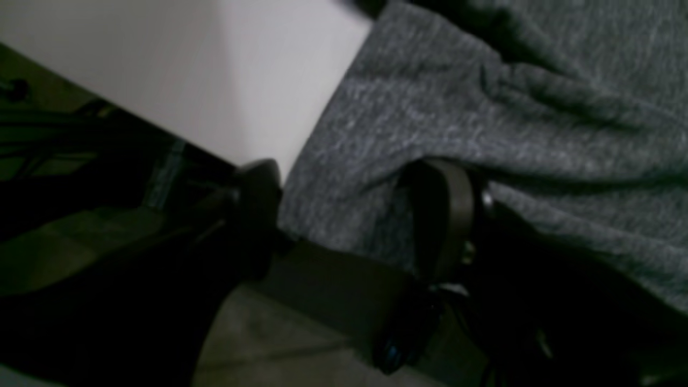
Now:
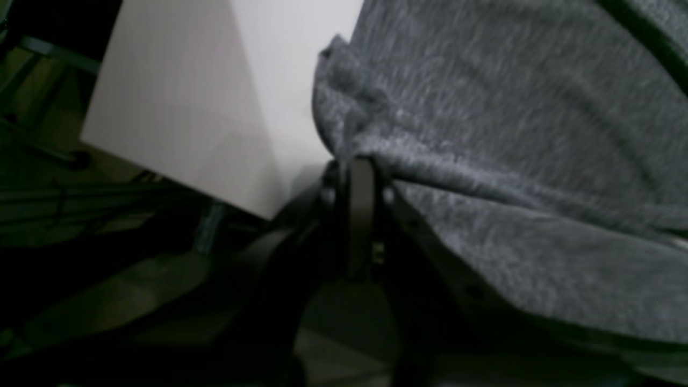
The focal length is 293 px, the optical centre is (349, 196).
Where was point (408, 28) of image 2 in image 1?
out of view
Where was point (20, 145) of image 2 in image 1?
out of view
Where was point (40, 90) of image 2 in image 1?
out of view
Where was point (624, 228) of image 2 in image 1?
out of view
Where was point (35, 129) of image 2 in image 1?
out of view
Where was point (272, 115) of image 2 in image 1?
out of view
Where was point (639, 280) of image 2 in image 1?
out of view
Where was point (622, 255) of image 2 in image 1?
out of view
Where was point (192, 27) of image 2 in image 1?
out of view
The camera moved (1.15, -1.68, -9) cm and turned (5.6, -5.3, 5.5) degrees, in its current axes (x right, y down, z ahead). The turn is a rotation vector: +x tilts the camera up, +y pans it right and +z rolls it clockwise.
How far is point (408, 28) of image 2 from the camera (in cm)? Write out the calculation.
Match in image 1: out of view, so can't triangulate
Depth ≈ 19.2 cm
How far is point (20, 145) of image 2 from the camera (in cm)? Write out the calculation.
Match in image 1: out of view, so can't triangulate
Depth ≈ 113.1 cm
